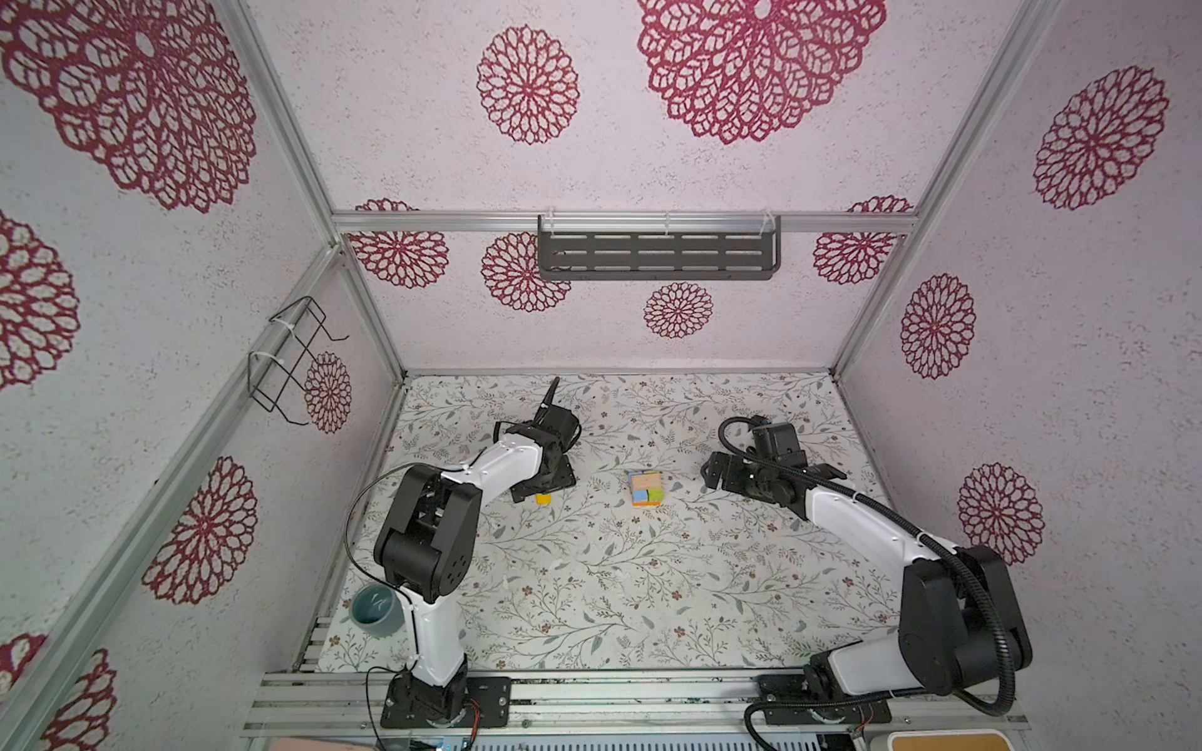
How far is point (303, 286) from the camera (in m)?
0.873
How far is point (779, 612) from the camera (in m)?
0.850
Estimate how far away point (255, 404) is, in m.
0.708
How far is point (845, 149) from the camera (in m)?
0.862
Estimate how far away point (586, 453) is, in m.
1.077
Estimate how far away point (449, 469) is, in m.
0.541
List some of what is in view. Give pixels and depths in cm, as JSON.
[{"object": "plain tan wood block", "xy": [650, 481], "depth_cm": 96.9}, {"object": "teal ceramic cup", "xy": [374, 608], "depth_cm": 83.9}]
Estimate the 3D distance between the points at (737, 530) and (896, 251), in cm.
69.4
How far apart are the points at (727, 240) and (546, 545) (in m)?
0.725
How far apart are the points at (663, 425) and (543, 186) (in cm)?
58.3
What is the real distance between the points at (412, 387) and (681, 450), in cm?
70.8
